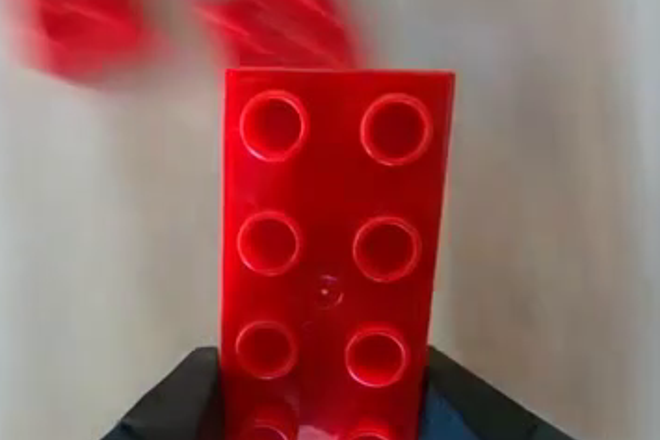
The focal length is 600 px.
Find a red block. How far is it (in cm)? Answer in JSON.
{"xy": [335, 140], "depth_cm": 8.2}
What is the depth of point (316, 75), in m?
0.081
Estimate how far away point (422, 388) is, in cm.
9.0
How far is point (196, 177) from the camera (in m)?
0.174
